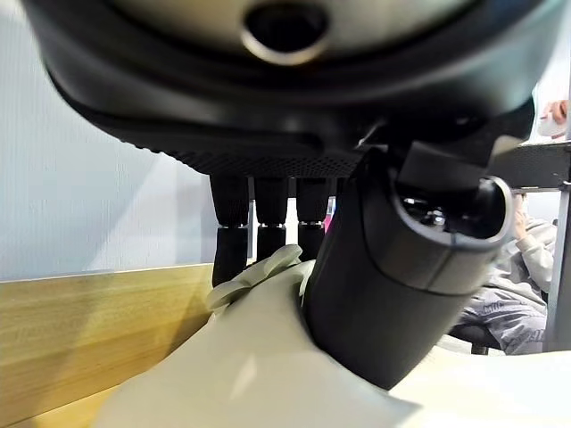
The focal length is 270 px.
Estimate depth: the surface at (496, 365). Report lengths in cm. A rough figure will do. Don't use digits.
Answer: Twelve centimetres.
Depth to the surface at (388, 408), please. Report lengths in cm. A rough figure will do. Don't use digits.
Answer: Seven centimetres.
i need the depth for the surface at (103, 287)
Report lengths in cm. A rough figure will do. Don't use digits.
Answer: Seventeen centimetres.
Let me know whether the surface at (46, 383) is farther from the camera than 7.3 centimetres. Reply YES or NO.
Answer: YES.
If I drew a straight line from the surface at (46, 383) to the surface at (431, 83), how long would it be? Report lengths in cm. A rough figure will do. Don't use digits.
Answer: Twenty-two centimetres.
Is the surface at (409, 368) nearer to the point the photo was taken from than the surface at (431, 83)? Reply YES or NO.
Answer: NO.
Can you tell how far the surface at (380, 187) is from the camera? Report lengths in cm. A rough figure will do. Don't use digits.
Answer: Six centimetres.
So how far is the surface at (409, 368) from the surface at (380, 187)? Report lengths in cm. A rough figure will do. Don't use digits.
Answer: Six centimetres.
